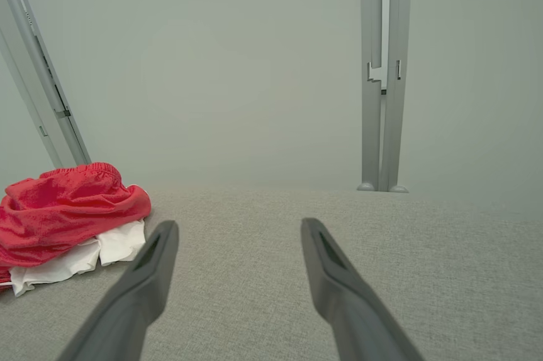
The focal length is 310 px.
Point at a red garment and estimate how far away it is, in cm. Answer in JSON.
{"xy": [61, 207], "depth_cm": 35.5}
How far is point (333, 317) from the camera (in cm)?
8.2
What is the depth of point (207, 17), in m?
0.720
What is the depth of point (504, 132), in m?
0.548
